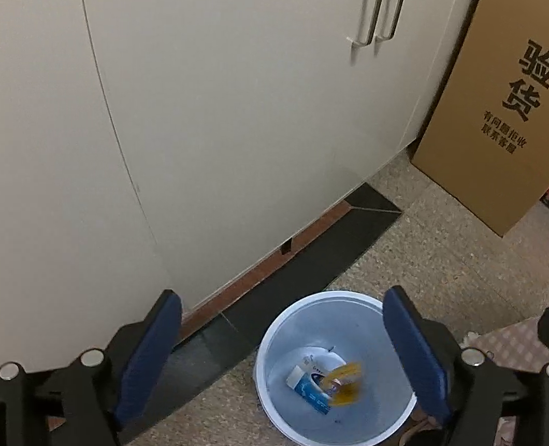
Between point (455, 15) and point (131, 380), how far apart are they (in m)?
0.874

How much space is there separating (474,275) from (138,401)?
96.6cm

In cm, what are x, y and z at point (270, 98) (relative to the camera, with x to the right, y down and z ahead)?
(-0.6, -15.0, 36.5)

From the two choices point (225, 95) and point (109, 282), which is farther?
point (109, 282)

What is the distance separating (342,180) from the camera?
742 mm

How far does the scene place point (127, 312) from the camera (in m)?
0.456

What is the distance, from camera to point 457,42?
2.263 feet

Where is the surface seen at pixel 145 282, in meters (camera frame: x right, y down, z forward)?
(-0.191, 0.089, 0.441)

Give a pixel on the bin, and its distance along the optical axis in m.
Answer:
(278,330), 0.449 m

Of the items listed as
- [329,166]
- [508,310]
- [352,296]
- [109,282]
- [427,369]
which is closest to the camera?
[427,369]

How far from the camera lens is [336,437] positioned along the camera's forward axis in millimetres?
434

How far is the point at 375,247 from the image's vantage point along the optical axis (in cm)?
83.4

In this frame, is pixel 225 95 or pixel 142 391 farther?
pixel 225 95

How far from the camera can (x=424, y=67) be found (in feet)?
2.104

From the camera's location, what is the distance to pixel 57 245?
0.276 meters

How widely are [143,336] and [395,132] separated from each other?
2.787ft

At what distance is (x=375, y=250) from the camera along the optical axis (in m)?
0.829

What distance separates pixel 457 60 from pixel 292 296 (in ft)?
2.574
